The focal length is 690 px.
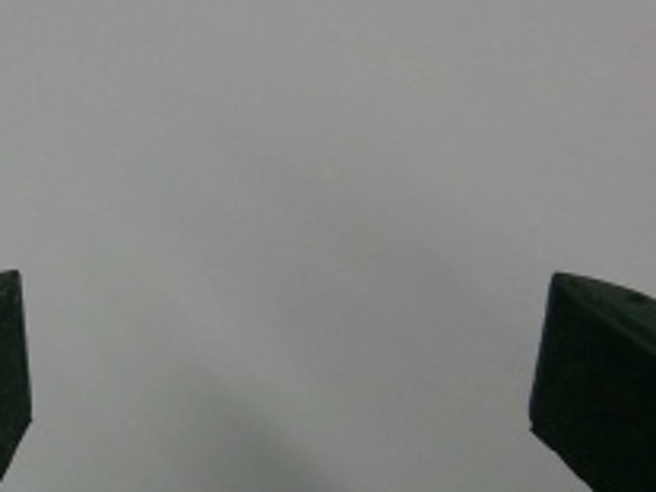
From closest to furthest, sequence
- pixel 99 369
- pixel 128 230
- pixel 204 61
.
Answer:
pixel 99 369 → pixel 128 230 → pixel 204 61

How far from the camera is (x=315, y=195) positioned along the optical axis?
19.4 cm

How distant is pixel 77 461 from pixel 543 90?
18.8 cm

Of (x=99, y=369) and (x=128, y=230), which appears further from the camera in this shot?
(x=128, y=230)

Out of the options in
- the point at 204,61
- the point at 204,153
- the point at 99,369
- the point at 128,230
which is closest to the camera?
the point at 99,369

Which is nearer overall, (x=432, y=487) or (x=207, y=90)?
(x=432, y=487)

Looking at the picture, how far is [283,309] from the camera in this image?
17.1 cm

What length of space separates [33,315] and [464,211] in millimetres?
121

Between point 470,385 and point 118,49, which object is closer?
point 470,385

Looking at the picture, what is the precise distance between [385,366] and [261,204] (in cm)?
5.4

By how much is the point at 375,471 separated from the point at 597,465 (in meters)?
0.07

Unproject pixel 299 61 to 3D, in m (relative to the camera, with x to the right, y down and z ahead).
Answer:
(-0.010, -0.059, 0.223)

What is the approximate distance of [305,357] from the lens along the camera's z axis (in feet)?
0.54

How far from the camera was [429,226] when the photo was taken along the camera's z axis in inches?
7.80

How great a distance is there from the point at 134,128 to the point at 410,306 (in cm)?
9.1

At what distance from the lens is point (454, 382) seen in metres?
0.17

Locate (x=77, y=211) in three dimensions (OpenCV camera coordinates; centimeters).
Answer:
(-6.5, -0.9, 17.2)

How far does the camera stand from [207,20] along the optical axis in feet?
0.74

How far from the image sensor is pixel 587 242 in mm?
209

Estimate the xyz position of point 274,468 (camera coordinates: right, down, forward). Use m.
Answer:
(-0.012, 0.048, 0.149)

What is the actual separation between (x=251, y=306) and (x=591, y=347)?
0.10 meters

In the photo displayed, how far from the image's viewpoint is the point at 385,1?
9.90 inches

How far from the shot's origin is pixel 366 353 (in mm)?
170
